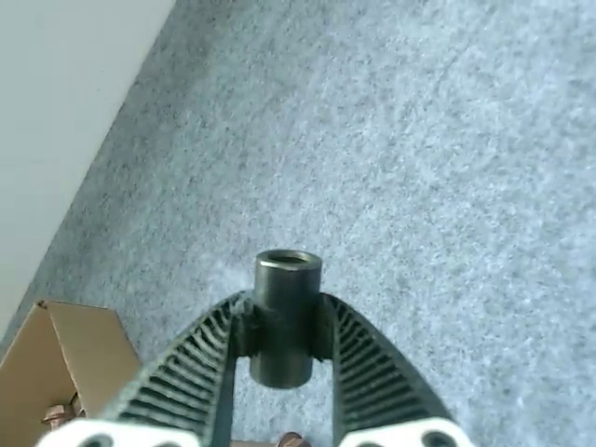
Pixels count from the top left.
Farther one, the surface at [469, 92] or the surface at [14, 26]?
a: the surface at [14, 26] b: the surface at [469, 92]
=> a
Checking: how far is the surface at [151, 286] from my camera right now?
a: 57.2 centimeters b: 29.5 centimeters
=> b
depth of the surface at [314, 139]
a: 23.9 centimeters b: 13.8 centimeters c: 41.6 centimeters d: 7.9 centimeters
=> a
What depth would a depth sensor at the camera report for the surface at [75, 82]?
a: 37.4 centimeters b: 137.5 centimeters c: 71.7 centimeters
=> a
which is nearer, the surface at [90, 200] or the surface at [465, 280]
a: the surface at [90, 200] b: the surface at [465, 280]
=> b
